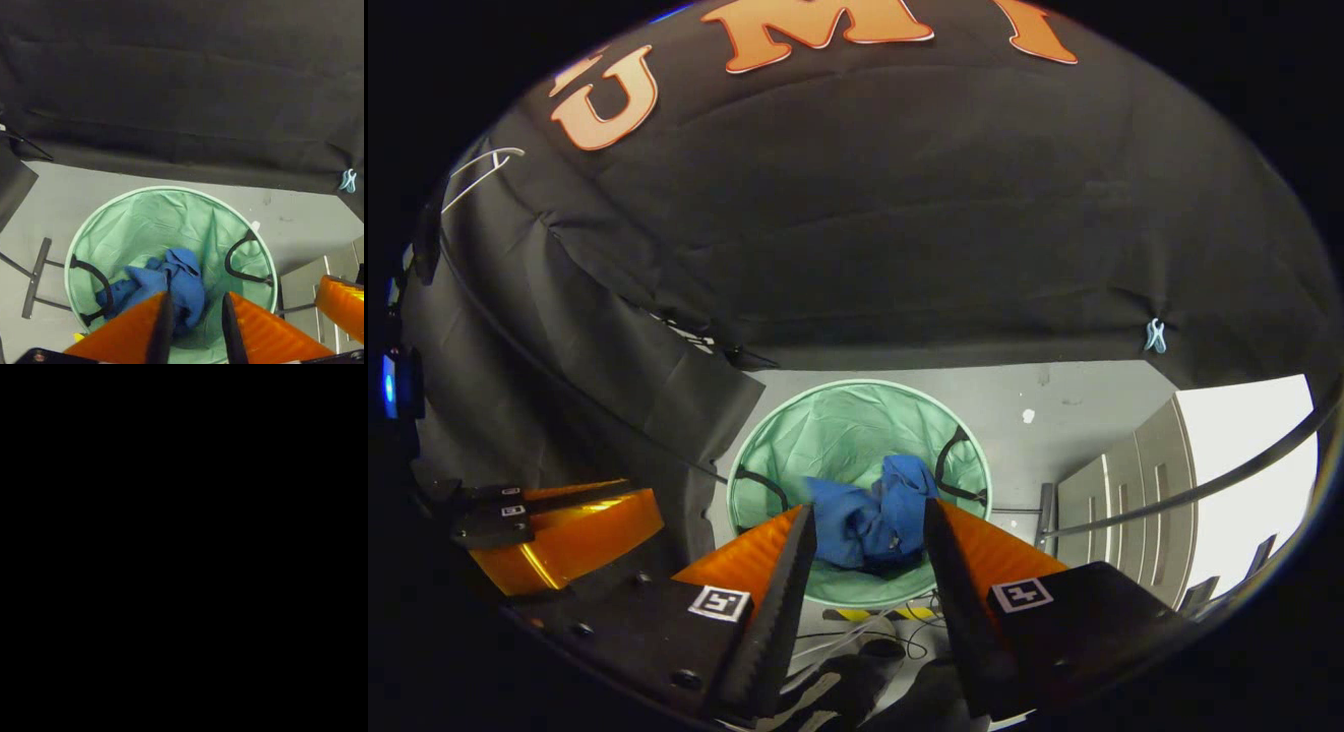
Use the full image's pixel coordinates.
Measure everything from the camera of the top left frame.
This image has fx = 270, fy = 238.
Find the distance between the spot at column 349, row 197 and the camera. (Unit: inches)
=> About 45.1 inches from the camera.
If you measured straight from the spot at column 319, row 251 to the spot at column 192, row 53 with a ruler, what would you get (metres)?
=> roughly 0.924 metres
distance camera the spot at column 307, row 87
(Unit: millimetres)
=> About 686 millimetres.
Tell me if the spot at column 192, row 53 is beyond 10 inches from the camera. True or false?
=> true
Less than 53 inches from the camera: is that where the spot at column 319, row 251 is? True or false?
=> true
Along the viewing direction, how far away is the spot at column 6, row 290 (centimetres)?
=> 64.2 centimetres.
